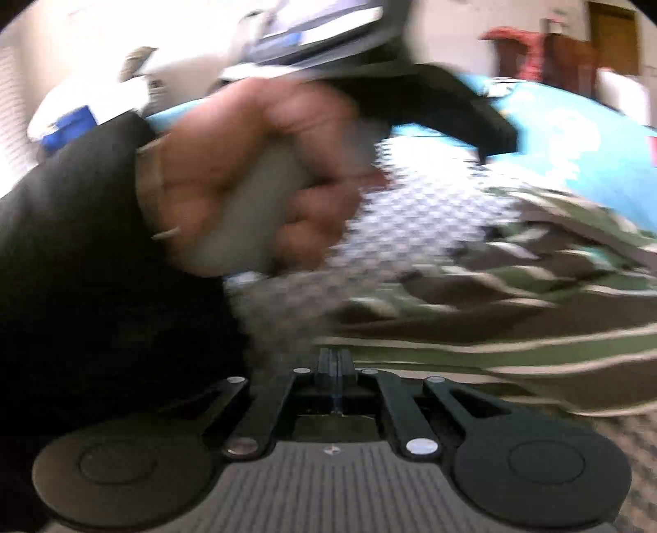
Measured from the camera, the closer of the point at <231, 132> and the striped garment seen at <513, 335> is the point at <231, 132>.
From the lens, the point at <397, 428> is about 6.3cm away.
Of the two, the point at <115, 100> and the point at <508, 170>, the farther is the point at <115, 100>.
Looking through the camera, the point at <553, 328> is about 18.7cm away.
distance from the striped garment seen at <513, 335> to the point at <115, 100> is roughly 131.8cm
